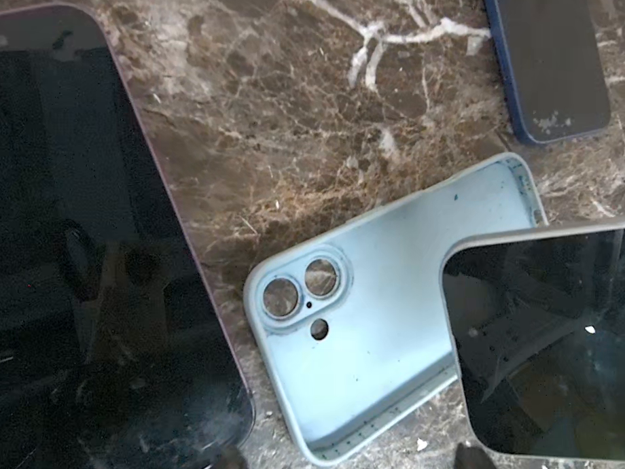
> How far do you reckon the purple-edged phone located at (x=22, y=262) is from the light blue phone case located at (x=382, y=329)? Use inches. A rough figure will do. Reply in plain English.
The segment joining the purple-edged phone located at (x=22, y=262) and the light blue phone case located at (x=382, y=329) has a length of 5 in.
> Say how far the point at (x=344, y=344) is from the point at (x=17, y=262). Use inches. A rough figure will do. Reply in plain English.
A string stretched from the point at (x=344, y=344) to the point at (x=17, y=262) would measure 4 in.
> How far apart are the point at (x=236, y=429) and the point at (x=583, y=349) in real space, point to point? Use inches. A rough figure will do. Reply in plain English.
In the real scene, the point at (x=236, y=429) and the point at (x=583, y=349) are separated by 4 in, point to point.
> Which one is deeper in the image, the purple-edged phone located at (x=22, y=262) or the light blue phone case located at (x=382, y=329)? Reply in plain English.
Between the light blue phone case located at (x=382, y=329) and the purple-edged phone located at (x=22, y=262), the more distant from the lens is the light blue phone case.
> Determine the distance from the point at (x=52, y=132) to the point at (x=587, y=3). Use inches. A rough figure will do. Reply in plain English.
The direct distance between the point at (x=52, y=132) and the point at (x=587, y=3) works out to 11 in.
> Need depth of the point at (x=587, y=3) from the camera. Use inches. A rough figure will do. Reply in plain English.
The range from the camera to the point at (x=587, y=3) is 10 in.
> Is the point at (x=344, y=344) farther from the camera than the point at (x=17, y=262), or is it the other way around? Reply in plain English.
As for the point at (x=344, y=344) and the point at (x=17, y=262), the farther away is the point at (x=344, y=344).
> Depth comparison between the point at (x=236, y=429) and the point at (x=583, y=349): which is farther? Reply in plain English.
Of the point at (x=236, y=429) and the point at (x=583, y=349), the more distant from the viewpoint is the point at (x=236, y=429).
